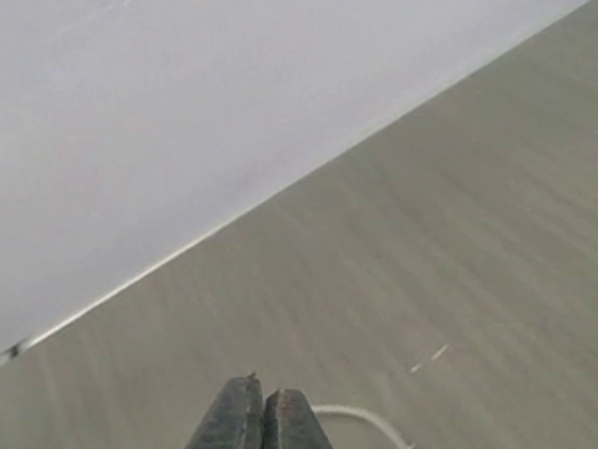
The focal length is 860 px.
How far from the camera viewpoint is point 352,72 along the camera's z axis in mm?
767

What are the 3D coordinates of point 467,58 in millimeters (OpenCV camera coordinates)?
(153, -149, 804)

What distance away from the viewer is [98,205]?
734mm

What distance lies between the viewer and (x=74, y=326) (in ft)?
2.19

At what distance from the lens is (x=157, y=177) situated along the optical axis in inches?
29.22

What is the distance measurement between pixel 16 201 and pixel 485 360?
420 mm

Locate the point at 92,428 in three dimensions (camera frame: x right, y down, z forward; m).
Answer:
(-0.138, 0.136, 0.562)

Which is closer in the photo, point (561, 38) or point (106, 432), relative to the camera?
point (106, 432)

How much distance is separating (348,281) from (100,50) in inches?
10.89

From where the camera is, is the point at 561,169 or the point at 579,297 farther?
the point at 561,169

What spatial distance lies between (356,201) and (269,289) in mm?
96

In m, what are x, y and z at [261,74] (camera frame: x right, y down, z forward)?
(-0.032, -0.124, 0.737)

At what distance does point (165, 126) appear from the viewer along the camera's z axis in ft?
2.38

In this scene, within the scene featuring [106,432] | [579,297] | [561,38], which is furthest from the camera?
[561,38]

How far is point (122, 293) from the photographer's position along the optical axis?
0.68 meters

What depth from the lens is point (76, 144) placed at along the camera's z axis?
0.70 m

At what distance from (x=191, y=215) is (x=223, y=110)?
9.9cm

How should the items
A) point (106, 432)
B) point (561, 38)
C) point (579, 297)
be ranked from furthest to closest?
1. point (561, 38)
2. point (106, 432)
3. point (579, 297)

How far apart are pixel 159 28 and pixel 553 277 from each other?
1.208ft

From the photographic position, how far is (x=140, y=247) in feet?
2.51

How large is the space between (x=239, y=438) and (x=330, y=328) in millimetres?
433

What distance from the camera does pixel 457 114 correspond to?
67.5cm
